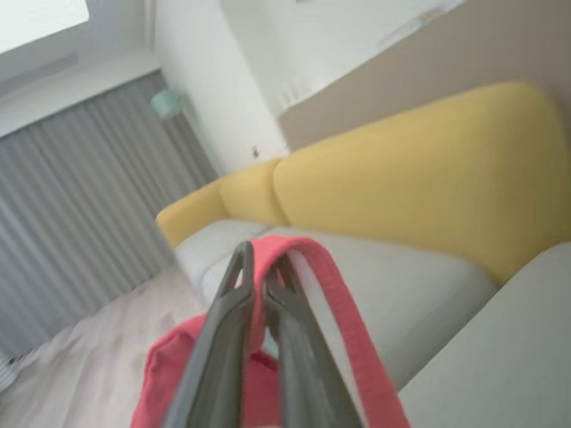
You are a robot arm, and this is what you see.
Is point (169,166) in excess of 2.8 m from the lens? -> Yes
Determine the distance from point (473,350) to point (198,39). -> Around 2.5 m.
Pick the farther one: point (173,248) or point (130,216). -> Point (130,216) is the more distant one.
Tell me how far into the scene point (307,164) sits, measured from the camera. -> Depth: 1.3 m.
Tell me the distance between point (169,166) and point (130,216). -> Around 0.8 m, point to point.
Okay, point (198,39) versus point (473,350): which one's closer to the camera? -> Point (473,350), I think.
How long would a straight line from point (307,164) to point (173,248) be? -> Somewhere around 1.9 m.
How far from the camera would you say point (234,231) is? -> 2.0 m, roughly.
